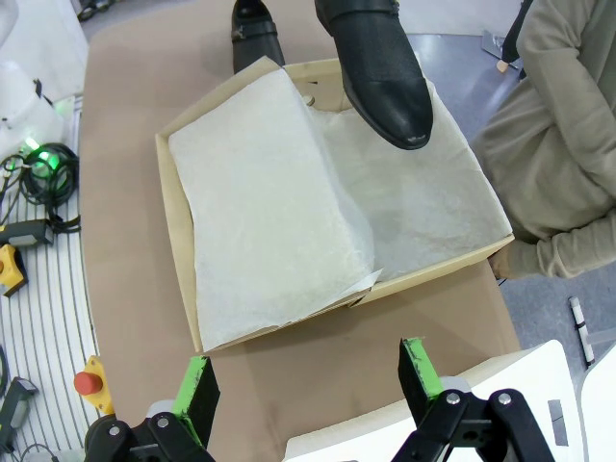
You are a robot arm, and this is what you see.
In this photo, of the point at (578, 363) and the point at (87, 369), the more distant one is the point at (578, 363).
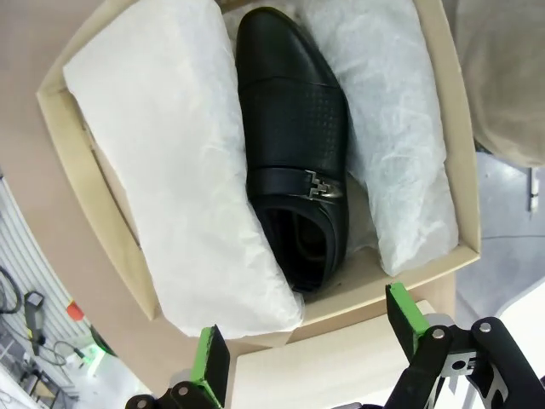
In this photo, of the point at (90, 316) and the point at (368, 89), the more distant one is the point at (90, 316).
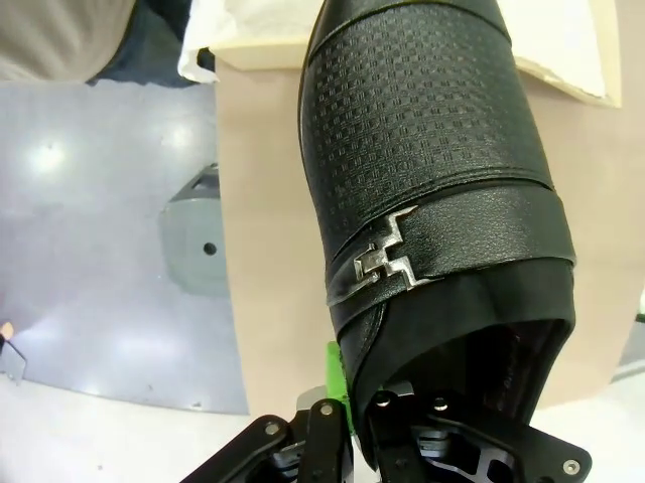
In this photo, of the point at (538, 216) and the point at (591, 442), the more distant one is the point at (591, 442).
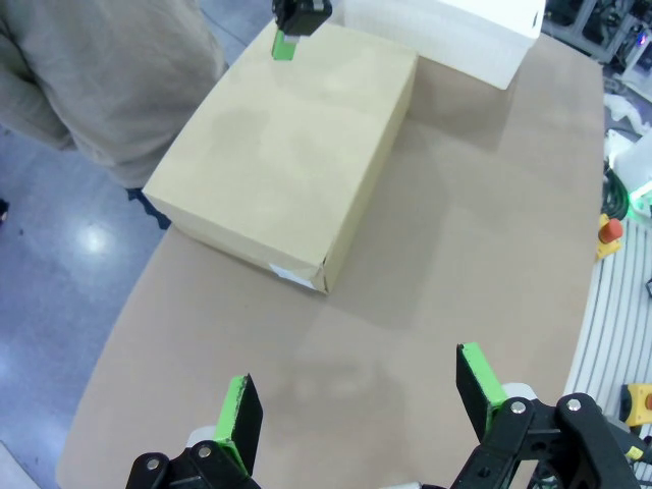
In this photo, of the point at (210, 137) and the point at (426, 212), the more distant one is the point at (426, 212).
